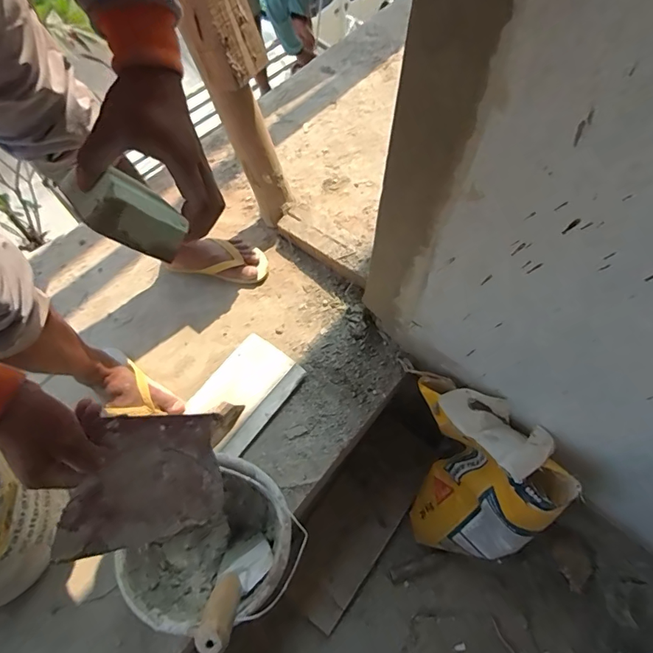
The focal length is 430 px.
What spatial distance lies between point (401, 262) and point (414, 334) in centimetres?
19.5

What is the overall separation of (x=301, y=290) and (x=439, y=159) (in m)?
0.560

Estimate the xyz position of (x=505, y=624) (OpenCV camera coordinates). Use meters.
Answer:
(0.423, 0.702, 1.019)

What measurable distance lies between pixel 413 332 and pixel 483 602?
711 millimetres

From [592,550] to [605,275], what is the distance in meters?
0.937

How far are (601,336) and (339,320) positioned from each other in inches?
21.25

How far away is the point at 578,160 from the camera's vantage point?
391mm

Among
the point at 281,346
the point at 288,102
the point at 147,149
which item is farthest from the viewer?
the point at 288,102

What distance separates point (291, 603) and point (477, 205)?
1015 millimetres

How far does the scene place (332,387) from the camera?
90.0 centimetres

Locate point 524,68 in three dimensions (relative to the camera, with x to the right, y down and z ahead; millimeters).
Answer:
(168, -220, 368)

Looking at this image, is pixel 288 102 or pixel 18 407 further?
pixel 288 102

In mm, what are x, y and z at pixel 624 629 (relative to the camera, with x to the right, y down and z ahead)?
(683, 693, 990)

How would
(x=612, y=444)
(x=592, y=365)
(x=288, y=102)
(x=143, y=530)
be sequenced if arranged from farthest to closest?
(x=288, y=102), (x=612, y=444), (x=592, y=365), (x=143, y=530)

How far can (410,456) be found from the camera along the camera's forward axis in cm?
113.8

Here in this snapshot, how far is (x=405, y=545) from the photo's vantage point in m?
1.070

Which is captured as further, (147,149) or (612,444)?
(612,444)

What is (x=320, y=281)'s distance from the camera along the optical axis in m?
1.026

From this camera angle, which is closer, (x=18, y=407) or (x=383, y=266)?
(x=18, y=407)

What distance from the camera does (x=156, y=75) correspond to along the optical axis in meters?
0.351

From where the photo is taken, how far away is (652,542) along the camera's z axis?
2.475 feet

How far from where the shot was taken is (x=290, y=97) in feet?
4.458

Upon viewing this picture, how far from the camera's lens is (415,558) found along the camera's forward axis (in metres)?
1.059
